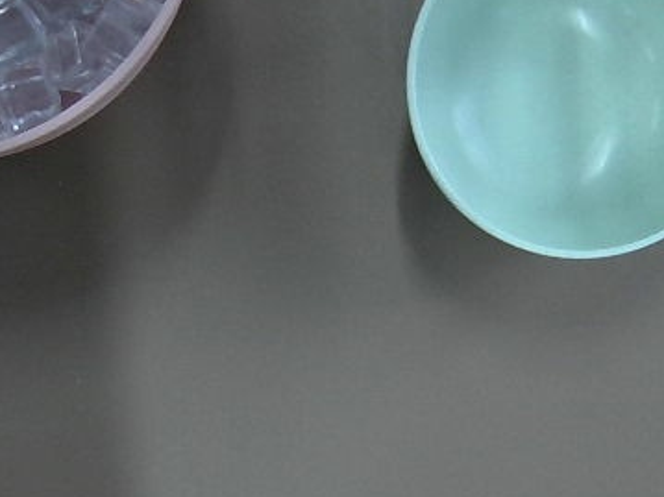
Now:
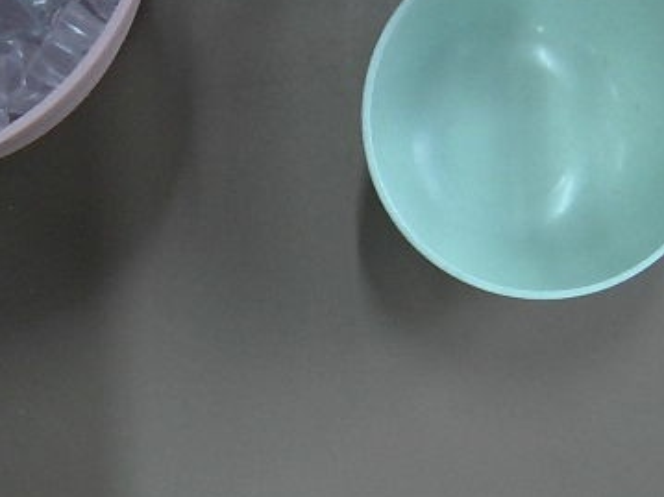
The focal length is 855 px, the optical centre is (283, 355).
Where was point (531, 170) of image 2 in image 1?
[568, 132]
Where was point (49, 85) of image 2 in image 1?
[101, 62]
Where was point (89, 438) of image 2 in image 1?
[144, 405]
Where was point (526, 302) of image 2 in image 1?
[564, 261]
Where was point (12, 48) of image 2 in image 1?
[64, 27]
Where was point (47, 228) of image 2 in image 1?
[96, 202]
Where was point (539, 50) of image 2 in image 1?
[576, 13]
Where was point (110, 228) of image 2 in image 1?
[157, 200]
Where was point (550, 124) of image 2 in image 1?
[585, 86]
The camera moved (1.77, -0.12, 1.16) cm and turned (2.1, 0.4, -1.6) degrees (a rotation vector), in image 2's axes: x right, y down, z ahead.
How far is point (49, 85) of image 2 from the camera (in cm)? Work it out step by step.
Match in image 1: (101, 62)
Lens distortion: small
Without the rotation = (101, 62) rotated by (-2.1, -0.4, 1.6) degrees = (105, 91)
Disparity in x = 105 - 49 = 56 px
Pixels from centre = 105 - 283 = -178 px
Depth = (focal length * move right - pixels from centre * move ahead) / disparity = (855 * 1.77 - (-178) * 1.16) / 56 = (1513.35 - (-206.48)) / 56 = 1719.83 / 56 = 30.7 cm
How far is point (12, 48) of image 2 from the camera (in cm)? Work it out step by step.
Match in image 1: (64, 27)
Lens distortion: small
Without the rotation = (64, 27) rotated by (-2.1, -0.4, 1.6) degrees = (69, 56)
Disparity in x = 69 - 12 = 57 px
Pixels from centre = 69 - 283 = -214 px
Depth = (focal length * move right - pixels from centre * move ahead) / disparity = (855 * 1.77 - (-214) * 1.16) / 57 = (1513.35 - (-248.24)) / 57 = 1761.59 / 57 = 30.9 cm
